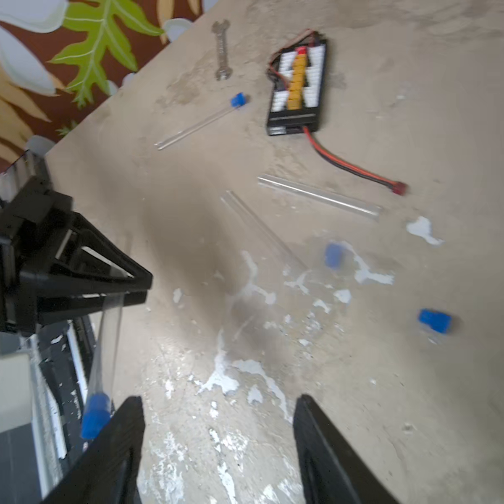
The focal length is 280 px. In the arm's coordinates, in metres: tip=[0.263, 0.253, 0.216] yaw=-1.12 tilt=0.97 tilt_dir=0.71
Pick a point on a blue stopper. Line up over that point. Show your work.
Blue stopper: at (94, 414)
Where the gripper would land: (292, 406)
Gap right in the image ≈ -0.093 m
Gap up in the image ≈ -0.004 m
Image right, in the arm's axes = (cos(yaw), sin(yaw)) = (cos(-1.12), sin(-1.12)) = (0.436, -0.900)
Image up, in the arm's axes = (-sin(yaw), cos(yaw)) = (0.900, 0.436)
Move = gap right × image right + gap up × image up = -0.093 × (0.436, -0.900) + (-0.004) × (0.900, 0.436) = (-0.044, 0.082) m
New position = tip + move = (0.263, 0.253) + (-0.044, 0.082) = (0.219, 0.335) m
Length of the move = √((-0.044)² + 0.082²) = 0.093 m
Already lined up (within 0.02 m)? 0.093 ≥ 0.02, so no
